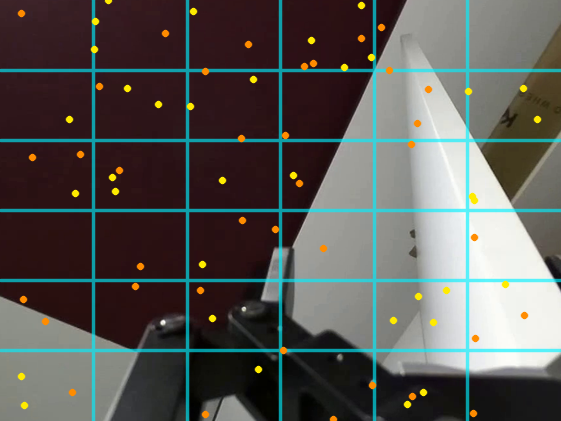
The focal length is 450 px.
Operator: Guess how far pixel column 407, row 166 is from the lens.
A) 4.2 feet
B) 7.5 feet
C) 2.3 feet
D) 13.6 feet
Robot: A
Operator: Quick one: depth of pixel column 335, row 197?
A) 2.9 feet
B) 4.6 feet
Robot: B
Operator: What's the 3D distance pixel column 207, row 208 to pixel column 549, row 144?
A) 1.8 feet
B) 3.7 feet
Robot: B
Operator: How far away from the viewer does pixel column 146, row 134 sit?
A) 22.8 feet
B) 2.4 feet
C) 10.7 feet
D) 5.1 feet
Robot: D
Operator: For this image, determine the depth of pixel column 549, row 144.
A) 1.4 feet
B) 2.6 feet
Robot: B
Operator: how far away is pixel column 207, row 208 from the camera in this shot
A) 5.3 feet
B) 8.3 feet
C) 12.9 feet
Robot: A
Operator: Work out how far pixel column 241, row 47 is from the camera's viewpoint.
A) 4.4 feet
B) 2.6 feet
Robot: A
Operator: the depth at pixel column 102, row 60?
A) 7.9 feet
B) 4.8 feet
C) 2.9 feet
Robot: B
